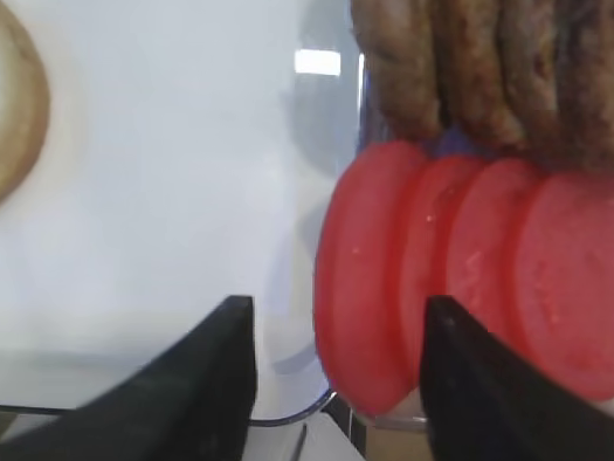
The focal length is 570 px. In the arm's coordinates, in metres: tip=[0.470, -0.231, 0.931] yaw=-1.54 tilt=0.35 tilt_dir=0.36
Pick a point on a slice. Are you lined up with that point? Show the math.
Slice: pixel (359, 350)
Going straight down, the gripper lands at: (351, 310)
Gap right in the image ≈ 0.002 m
Gap up in the image ≈ -0.012 m
Image right, in the arm's axes = (cos(yaw), sin(yaw)) = (cos(-1.54), sin(-1.54)) = (0.031, -1.000)
Image up, in the arm's axes = (-sin(yaw), cos(yaw)) = (1.000, 0.031)
Move = gap right × image right + gap up × image up = 0.002 × (0.031, -1.000) + (-0.012) × (1.000, 0.031) = (-0.012, -0.002) m
Target = tip + move = (0.470, -0.231) + (-0.012, -0.002) = (0.458, -0.233) m
Length of the move = √((-0.012)² + (-0.002)²) = 0.012 m
Lined up (within 0.02 m)? 0.012 < 0.02, so yes
